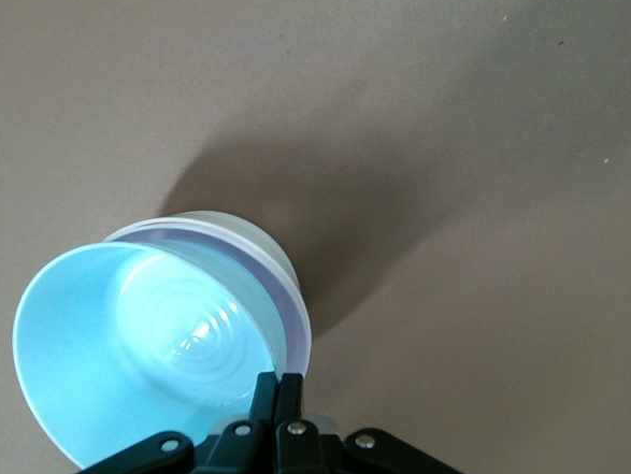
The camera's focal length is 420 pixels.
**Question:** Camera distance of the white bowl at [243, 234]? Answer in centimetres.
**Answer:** I'd say 20.2 cm.

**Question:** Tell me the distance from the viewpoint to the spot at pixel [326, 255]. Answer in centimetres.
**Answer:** Around 22.4 cm.

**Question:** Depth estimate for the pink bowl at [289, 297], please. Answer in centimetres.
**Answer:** The camera is 19.7 cm from the pink bowl at [289, 297].

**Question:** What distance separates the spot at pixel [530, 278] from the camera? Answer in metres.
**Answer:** 0.219 m from the camera.

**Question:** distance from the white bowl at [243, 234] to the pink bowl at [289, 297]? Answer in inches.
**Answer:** About 1.5 in apart.

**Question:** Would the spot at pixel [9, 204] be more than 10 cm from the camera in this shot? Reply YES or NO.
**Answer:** YES

